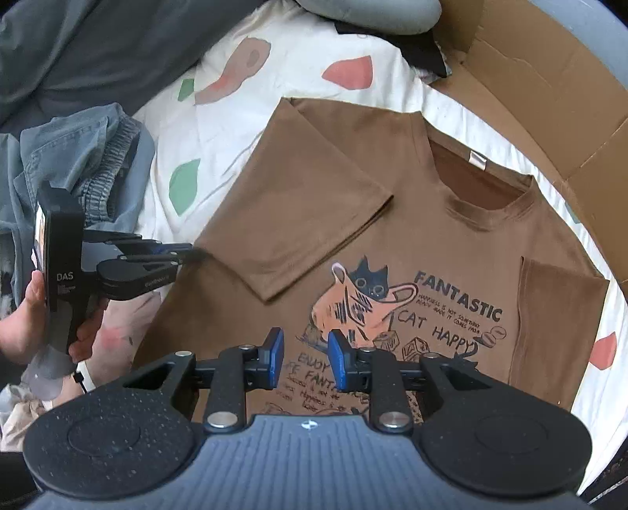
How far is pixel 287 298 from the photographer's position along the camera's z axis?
0.326m

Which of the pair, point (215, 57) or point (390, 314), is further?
point (215, 57)

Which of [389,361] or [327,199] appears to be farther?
[327,199]

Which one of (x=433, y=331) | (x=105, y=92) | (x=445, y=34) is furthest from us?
(x=445, y=34)

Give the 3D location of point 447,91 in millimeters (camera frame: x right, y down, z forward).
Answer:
(240, -311, 412)

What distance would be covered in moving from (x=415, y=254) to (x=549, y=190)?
26.9 centimetres

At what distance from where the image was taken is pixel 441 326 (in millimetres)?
297

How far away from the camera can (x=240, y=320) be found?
1.054 feet

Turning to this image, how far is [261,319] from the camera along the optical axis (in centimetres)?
32.0

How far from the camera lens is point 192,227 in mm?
348

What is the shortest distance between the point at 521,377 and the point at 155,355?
44.7cm

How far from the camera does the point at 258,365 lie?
91 mm

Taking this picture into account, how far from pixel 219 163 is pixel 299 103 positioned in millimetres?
136

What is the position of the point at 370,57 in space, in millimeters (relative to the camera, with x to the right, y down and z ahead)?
(85, -305, 340)

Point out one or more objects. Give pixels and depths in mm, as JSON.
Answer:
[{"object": "brown cotton cat-print t-shirt", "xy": [412, 243], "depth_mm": 325}]

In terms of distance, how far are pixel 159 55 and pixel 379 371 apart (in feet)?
1.824

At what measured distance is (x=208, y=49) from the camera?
0.391 meters

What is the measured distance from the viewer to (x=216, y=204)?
13.88 inches
